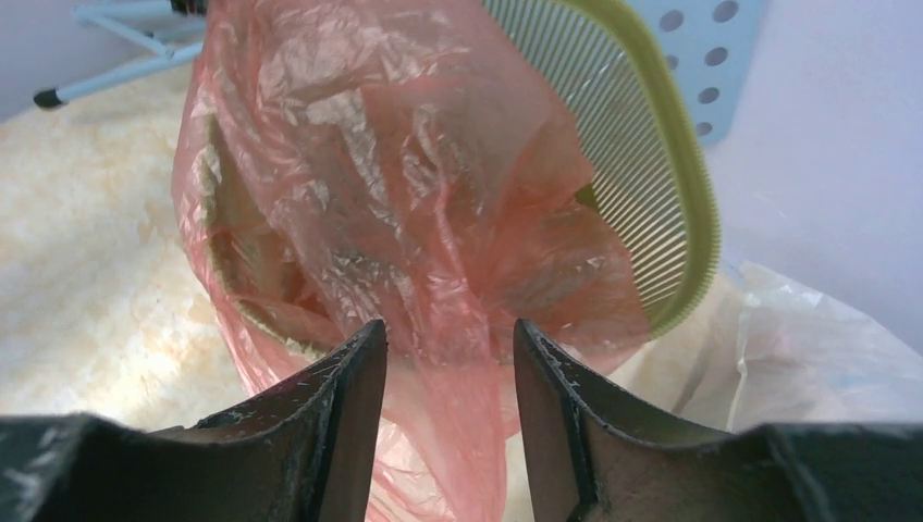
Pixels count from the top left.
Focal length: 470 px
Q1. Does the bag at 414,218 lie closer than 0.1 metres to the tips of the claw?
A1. Yes

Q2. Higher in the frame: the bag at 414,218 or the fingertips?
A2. The bag at 414,218

